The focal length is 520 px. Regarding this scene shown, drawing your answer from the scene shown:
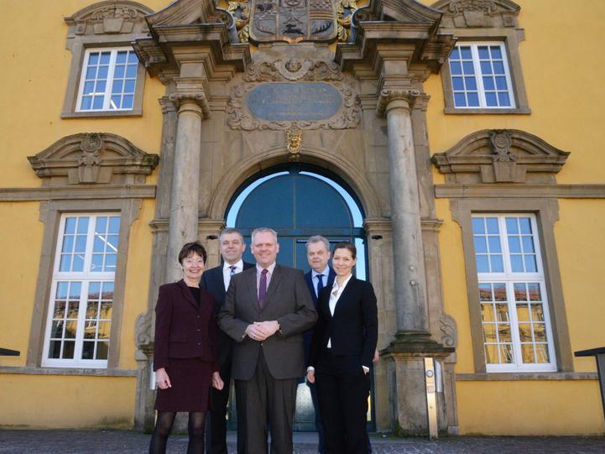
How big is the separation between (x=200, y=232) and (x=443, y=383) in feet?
13.0

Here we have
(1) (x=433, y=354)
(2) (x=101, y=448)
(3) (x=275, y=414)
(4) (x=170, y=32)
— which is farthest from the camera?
(4) (x=170, y=32)

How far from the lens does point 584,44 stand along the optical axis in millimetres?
8938

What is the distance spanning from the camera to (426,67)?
8.58m

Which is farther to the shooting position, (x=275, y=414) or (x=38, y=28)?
(x=38, y=28)

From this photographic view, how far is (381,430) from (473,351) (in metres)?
1.70

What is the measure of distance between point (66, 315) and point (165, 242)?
1881 mm

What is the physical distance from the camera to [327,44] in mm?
8813

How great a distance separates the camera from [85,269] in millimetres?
7994

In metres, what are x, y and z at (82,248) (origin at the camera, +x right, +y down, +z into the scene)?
(-3.40, 0.34, 8.09)

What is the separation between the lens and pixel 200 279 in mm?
4288

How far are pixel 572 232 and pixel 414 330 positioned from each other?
10.1ft

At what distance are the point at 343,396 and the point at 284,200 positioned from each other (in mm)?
4914

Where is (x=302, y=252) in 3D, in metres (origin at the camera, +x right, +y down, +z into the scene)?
(0.00, 0.38, 7.96)

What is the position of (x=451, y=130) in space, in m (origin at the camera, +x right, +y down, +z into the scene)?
(2.38, -1.54, 8.37)

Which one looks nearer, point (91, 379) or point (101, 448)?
point (101, 448)

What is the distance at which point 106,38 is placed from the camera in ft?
29.9

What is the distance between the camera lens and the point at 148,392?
6.79 m

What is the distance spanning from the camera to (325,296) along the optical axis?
3994 millimetres

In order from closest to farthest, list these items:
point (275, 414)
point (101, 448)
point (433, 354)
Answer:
point (275, 414), point (101, 448), point (433, 354)

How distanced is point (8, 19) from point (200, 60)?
4108 mm

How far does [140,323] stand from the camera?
7488 millimetres

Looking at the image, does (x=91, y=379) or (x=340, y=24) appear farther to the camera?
(x=340, y=24)
